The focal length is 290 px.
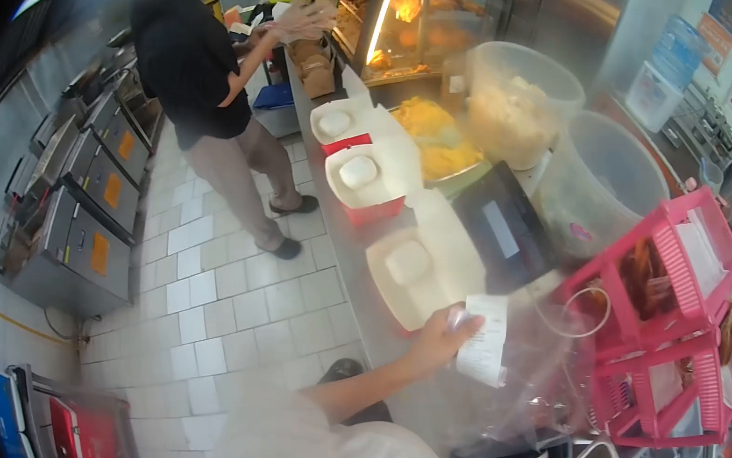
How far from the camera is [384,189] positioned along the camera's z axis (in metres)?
0.653

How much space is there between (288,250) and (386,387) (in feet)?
4.000

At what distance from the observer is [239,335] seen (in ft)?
4.124

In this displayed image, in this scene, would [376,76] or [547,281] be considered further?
[376,76]

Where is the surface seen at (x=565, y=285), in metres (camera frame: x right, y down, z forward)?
(0.392, 0.108, 0.460)

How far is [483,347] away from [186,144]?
919mm

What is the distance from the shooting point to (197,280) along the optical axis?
54.87 inches

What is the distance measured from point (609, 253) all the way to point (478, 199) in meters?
0.301

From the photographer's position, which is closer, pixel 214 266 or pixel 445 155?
pixel 445 155

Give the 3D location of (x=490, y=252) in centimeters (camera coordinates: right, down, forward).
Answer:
(24.9, 4.5, 54.0)

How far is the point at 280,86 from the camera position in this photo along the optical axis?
197.0 cm

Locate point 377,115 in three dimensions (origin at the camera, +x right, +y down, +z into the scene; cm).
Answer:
(2.1, -25.6, 61.2)

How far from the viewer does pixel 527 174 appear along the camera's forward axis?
670 millimetres

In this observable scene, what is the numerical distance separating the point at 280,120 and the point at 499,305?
2042 mm

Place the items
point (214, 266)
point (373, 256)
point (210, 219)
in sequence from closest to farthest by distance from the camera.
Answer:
point (373, 256) < point (214, 266) < point (210, 219)

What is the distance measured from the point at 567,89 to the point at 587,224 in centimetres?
38.1

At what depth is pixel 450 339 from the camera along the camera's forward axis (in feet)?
1.077

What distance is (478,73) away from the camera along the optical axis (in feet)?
2.010

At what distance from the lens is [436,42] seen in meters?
0.668

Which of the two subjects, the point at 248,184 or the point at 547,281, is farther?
the point at 248,184

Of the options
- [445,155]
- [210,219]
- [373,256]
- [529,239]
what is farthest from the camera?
[210,219]

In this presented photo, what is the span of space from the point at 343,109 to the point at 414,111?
0.208m

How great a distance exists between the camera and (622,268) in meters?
0.367
